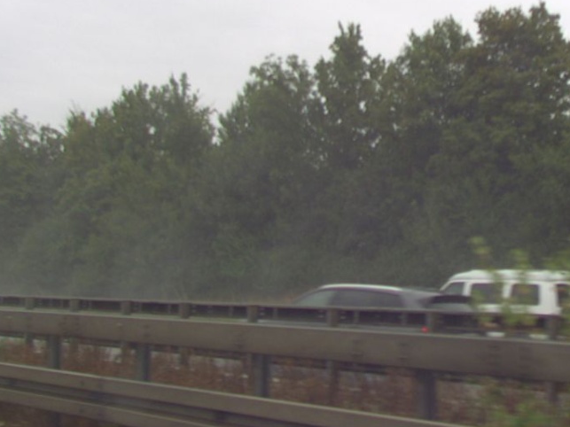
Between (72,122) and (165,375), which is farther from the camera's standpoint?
(72,122)

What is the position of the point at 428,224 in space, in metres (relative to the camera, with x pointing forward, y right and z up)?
(37.23, 6.13, -0.43)

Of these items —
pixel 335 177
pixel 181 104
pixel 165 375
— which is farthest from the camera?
pixel 181 104

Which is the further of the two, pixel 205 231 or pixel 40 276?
pixel 40 276

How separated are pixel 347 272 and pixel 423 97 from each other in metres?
8.08

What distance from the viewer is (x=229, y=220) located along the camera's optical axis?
45074 millimetres

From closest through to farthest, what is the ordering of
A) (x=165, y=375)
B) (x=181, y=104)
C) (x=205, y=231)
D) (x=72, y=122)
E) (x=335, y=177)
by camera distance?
1. (x=165, y=375)
2. (x=335, y=177)
3. (x=205, y=231)
4. (x=181, y=104)
5. (x=72, y=122)

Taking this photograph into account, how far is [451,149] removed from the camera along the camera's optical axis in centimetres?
3569

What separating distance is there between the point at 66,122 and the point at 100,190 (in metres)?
12.6

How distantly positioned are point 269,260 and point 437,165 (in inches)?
412

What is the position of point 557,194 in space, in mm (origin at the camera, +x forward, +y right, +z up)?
(31001, 9791, 666)

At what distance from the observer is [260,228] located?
44197 mm

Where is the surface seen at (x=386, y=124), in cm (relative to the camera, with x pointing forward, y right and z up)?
(4489, 522, 439)

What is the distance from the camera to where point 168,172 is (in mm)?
49945

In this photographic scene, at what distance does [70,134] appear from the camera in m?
63.5

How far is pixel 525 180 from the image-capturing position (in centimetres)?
3660

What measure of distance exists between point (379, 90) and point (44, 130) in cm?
3254

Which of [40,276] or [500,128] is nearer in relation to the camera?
[500,128]

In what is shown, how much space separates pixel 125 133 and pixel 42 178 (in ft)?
31.0

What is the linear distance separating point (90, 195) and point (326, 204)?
17999 millimetres

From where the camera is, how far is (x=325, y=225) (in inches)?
1684

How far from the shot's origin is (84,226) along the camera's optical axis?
54.9 m

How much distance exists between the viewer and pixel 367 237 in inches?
1513
